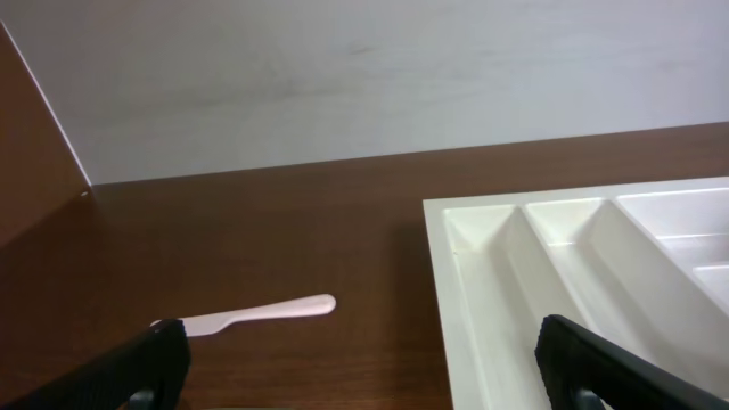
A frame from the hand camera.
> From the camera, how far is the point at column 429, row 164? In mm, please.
Somewhere near 559 mm.
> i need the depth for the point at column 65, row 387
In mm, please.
60 mm from the camera.
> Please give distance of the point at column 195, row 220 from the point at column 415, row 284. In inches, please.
Roughly 12.6 in in a straight line.
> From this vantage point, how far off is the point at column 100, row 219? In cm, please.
The camera is 52.9 cm from the point at column 100, row 219.
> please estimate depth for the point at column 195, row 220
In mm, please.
Roughly 496 mm.
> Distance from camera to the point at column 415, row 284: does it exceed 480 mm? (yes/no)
No.
